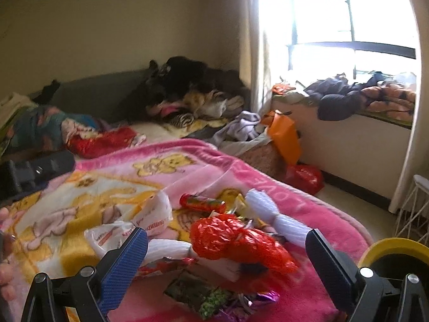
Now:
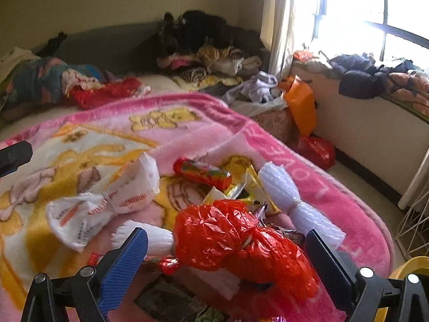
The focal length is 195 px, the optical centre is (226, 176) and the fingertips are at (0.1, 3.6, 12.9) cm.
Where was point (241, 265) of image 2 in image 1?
[236, 251]
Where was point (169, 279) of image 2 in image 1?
[189, 272]
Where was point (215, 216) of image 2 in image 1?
[216, 222]
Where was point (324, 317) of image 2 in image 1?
[310, 293]
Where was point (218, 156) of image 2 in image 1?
[214, 190]
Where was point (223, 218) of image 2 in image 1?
[221, 223]
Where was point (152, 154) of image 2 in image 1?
[163, 192]
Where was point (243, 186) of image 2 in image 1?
[234, 209]
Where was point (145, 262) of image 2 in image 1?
[169, 262]
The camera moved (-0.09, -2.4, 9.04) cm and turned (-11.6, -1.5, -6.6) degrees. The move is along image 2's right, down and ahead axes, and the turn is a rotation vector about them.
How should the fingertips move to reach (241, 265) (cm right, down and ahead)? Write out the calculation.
Same point in image 1: (236, 251)
Lens distortion: small
With the camera's turn undone = (236, 251) rotated by (11.6, 1.5, 6.6) degrees = (234, 209)
Disparity in y = 209 - 265 = -56 px
Pixels from centre = 209 - 176 = 33 px
Depth = (focal length * move down - pixels from centre * move ahead) / disparity = (195 * (-2.4) - 33 * 9.04) / (-56) = (-468 - 298.32) / (-56) = -766.32 / (-56) = 13.7 cm
Right of the camera ~ 1.1 cm
Down from the camera ~ 6.7 cm
Offset = (right, down, depth) - fingertips = (1.1, 6.7, 13.7) - (0.1, 3.6, 12.9) = (1.0, 3.1, 0.8) cm
Would the fingertips close on that exact spot? no
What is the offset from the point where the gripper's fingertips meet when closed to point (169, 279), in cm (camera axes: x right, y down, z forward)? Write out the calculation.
Same point in image 1: (189, 272)
Lens distortion: large, but it has little effect on this depth
With the camera's turn undone = (189, 272) rotated by (11.6, 1.5, 6.6) degrees = (189, 222)
Disparity in y = 222 - 279 = -57 px
Pixels from centre = 222 - 176 = 46 px
Depth = (focal length * move down - pixels from centre * move ahead) / disparity = (195 * (-2.4) - 46 * 9.04) / (-57) = (-468 - 415.84) / (-57) = -883.84 / (-57) = 15.5 cm
Right of the camera ~ -5.3 cm
Down from the camera ~ 9.4 cm
Offset = (right, down, depth) - fingertips = (-5.3, 9.4, 15.5) - (0.1, 3.6, 12.9) = (-5.4, 5.8, 2.6) cm
Would the fingertips close on that exact spot? no
